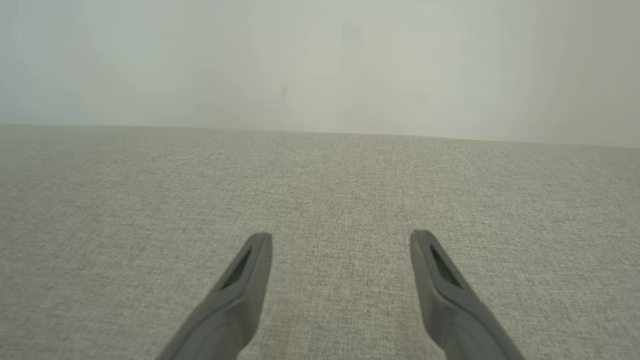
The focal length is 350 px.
Guess how far point column 516, row 16 is from the lens. 40.7 centimetres.
Guess how far the pale wall located at column 353, row 34 is from the lens. 44.9 centimetres.
Guess how far point column 391, row 251 is from the lens. 16.7 centimetres.
Guess how far point column 21, row 327 is from the lens. 13.7 centimetres.
Guess how far point column 620, row 89 is from the lens. 41.4 centimetres.
